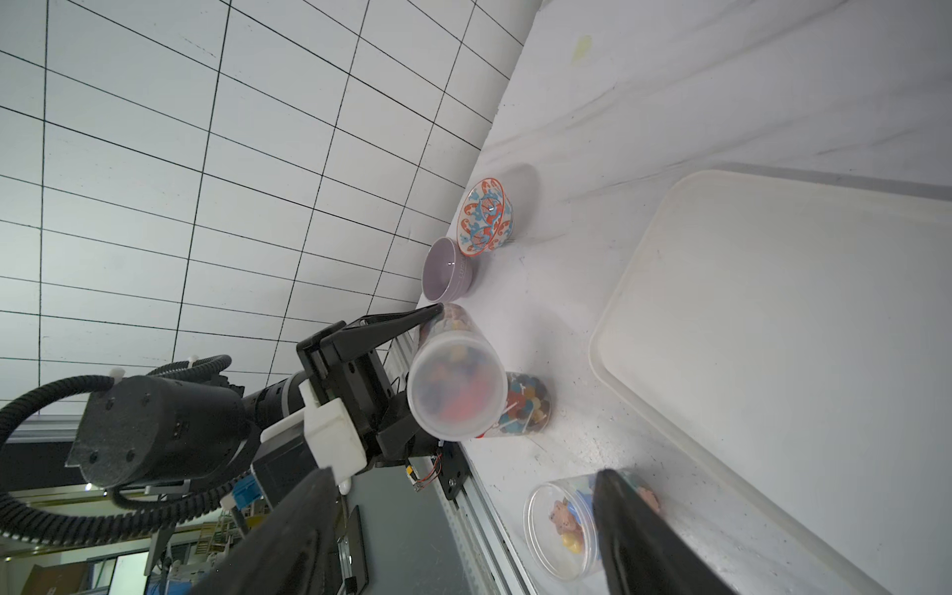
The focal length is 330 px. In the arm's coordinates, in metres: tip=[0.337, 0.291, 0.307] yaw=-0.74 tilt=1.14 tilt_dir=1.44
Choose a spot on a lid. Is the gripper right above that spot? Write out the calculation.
Lid: pixel (457, 383)
Where the gripper would land: (752, 459)
Error right in the picture ~ -0.061 m
Error up in the picture ~ 0.038 m
Picture right, in the arm's axes = (cos(yaw), sin(yaw)) = (cos(-0.74), sin(-0.74)) = (0.738, -0.674)
Picture up, in the arm's axes = (-sin(yaw), cos(yaw)) = (0.674, 0.738)
Move = error right * picture right + error up * picture up = -0.061 * (0.738, -0.674) + 0.038 * (0.674, 0.738) = (-0.019, 0.069) m
Target = tip + move = (0.337, 0.291) + (-0.019, 0.069) = (0.318, 0.360) m
Distance to move = sqrt((-0.019)**2 + 0.069**2) = 0.072 m
Lined up (within 0.02 m)? 0.072 >= 0.02, so no
